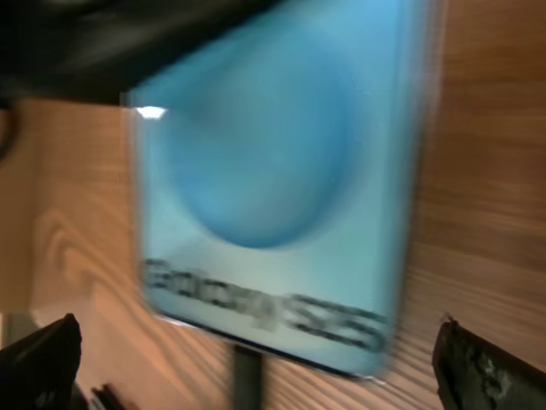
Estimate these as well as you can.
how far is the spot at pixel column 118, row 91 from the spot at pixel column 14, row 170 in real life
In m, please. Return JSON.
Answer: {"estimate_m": 0.727}
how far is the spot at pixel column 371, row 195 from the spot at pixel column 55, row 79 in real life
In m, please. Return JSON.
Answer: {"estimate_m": 0.065}
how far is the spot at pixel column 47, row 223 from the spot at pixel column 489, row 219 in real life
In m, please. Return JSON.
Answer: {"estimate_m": 0.685}
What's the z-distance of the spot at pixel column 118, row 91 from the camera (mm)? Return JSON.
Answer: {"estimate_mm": 89}
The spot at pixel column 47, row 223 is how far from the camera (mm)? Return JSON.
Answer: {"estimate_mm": 635}
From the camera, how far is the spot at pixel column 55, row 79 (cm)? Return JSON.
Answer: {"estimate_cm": 7.0}
